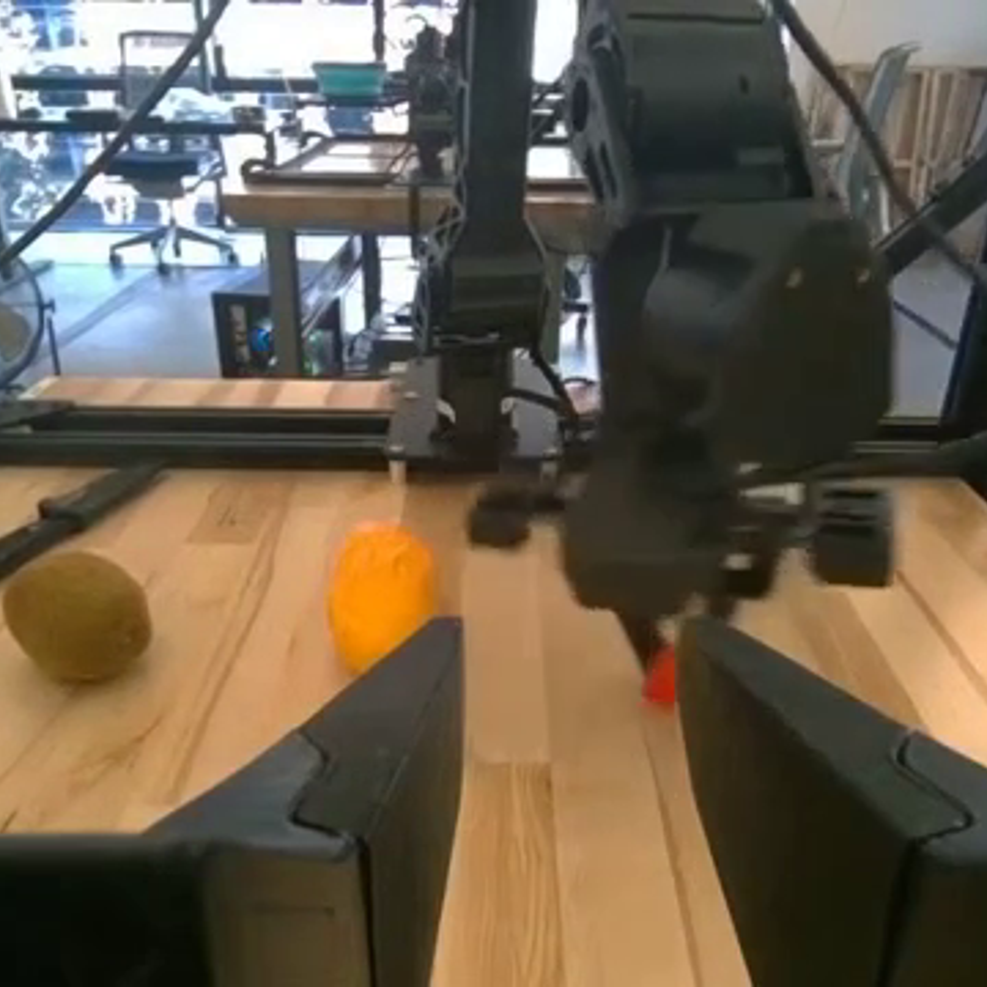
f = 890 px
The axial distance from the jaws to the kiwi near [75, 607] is 27 cm.
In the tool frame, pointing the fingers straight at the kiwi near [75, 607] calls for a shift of 21 cm to the left and 13 cm down.
